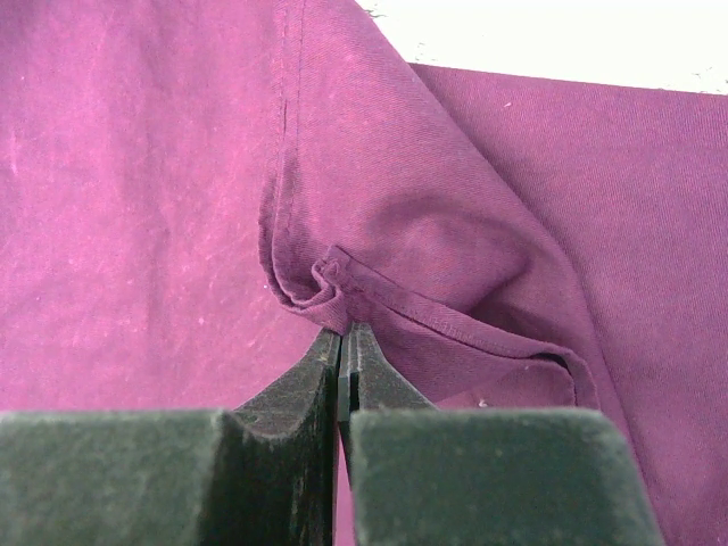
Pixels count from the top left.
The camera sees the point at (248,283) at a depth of 21.3 cm.
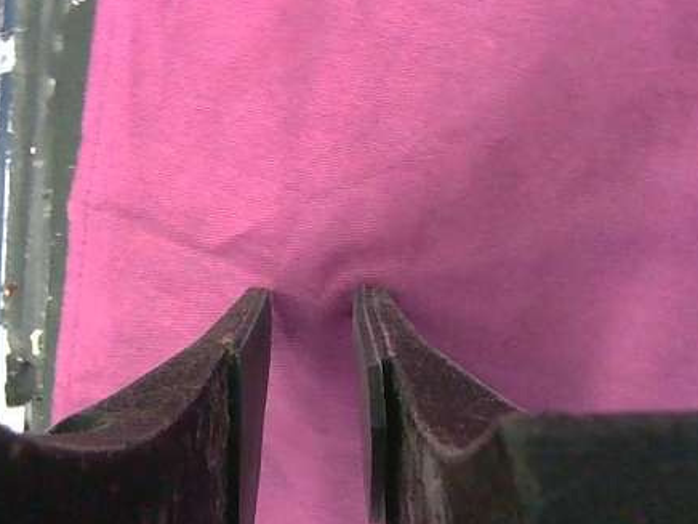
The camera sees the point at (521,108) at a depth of 12.8 cm.
